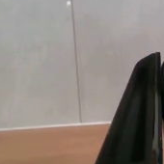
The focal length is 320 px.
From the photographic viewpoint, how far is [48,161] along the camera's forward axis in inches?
25.42

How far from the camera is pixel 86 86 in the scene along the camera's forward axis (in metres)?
0.736

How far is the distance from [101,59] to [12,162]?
268mm

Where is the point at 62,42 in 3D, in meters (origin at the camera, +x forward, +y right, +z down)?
(0.679, -0.037, -0.082)

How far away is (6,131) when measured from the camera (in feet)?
2.422

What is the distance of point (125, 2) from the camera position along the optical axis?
0.628 m

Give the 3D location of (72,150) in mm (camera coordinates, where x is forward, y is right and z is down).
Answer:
(669, -16, 139)

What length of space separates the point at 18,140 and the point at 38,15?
0.261 m

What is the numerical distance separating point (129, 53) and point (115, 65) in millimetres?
42

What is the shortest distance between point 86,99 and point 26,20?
220 mm

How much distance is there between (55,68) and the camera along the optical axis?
713 millimetres

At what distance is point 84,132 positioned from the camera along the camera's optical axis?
2.356ft

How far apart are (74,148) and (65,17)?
0.266 meters

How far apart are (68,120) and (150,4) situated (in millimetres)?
335

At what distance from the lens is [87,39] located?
2.207 ft

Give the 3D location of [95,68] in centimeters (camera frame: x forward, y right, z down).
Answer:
(71.0, 3.0, -2.9)

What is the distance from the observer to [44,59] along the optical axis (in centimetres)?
70.1

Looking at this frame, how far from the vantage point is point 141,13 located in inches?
25.12
